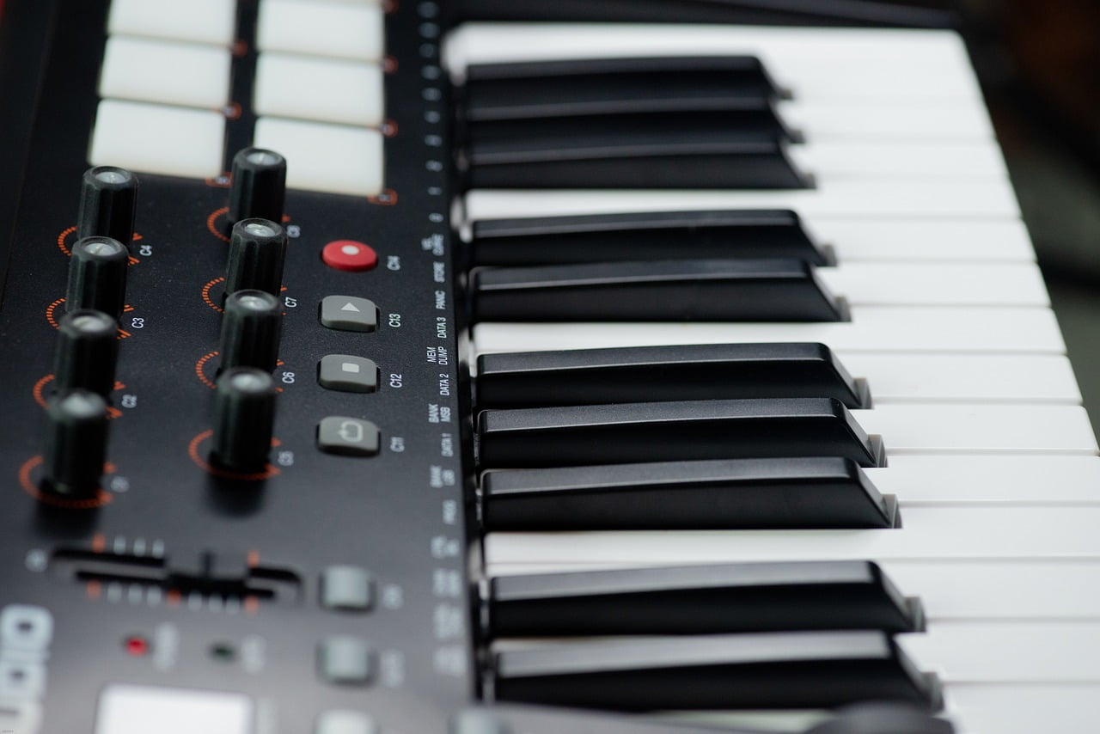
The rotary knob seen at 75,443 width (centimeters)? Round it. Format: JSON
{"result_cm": 1}
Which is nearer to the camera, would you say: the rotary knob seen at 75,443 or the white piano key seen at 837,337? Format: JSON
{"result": "rotary knob"}
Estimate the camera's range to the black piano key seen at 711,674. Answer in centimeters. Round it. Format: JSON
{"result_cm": 39}
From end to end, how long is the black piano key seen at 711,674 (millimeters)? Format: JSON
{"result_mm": 87}
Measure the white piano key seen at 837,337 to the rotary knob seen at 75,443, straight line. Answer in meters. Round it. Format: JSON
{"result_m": 0.20}
